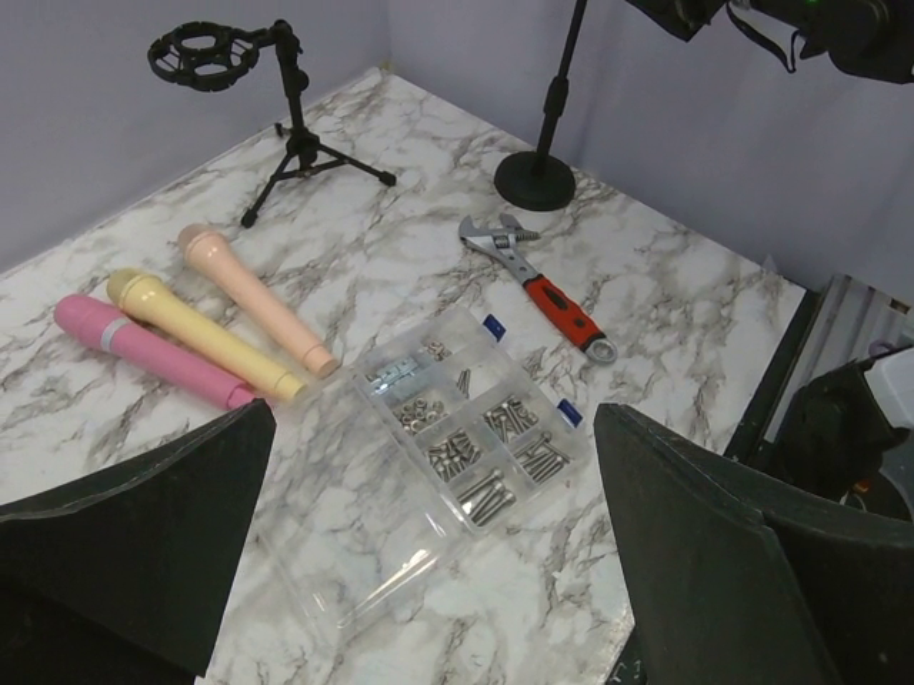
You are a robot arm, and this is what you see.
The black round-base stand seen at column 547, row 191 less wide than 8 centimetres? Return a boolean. False
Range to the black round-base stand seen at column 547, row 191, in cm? 73.4 centimetres
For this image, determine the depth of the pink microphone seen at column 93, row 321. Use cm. 52.7 centimetres
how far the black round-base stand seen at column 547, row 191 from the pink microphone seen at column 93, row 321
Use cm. 53.9 centimetres
